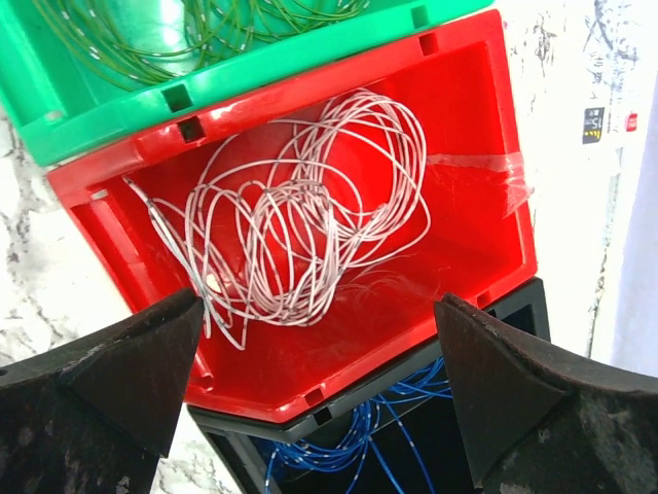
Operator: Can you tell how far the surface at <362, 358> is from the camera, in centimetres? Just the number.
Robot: 17.1
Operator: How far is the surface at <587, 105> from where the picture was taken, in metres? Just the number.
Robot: 0.279
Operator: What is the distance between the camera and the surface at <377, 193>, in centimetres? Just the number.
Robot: 23.5
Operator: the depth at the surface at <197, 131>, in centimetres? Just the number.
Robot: 12.6
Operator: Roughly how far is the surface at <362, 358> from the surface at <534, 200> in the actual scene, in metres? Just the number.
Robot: 0.194
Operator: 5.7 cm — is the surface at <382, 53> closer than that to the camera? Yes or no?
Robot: no
